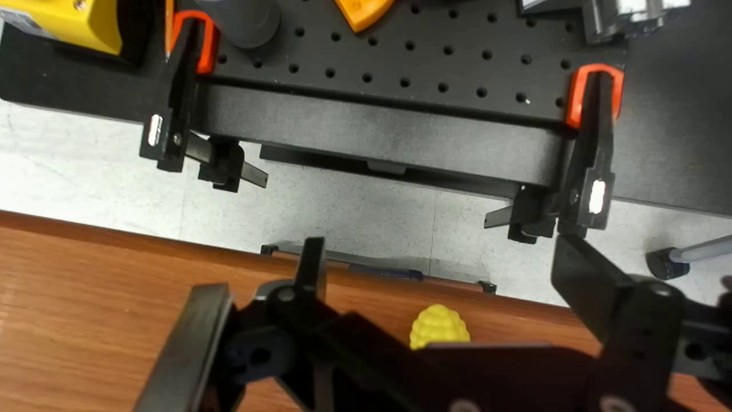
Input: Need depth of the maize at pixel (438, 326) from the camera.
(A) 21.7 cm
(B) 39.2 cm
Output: (A) 21.7 cm
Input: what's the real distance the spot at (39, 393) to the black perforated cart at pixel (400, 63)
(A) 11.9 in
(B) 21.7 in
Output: (A) 11.9 in
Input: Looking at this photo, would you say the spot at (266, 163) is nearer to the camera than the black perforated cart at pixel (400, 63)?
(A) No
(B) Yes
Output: (A) No
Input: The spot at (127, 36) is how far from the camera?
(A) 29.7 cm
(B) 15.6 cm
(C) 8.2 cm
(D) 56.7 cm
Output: (A) 29.7 cm
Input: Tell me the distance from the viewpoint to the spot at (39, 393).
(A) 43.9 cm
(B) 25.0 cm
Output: (B) 25.0 cm
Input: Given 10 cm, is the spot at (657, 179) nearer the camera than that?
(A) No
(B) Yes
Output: (A) No
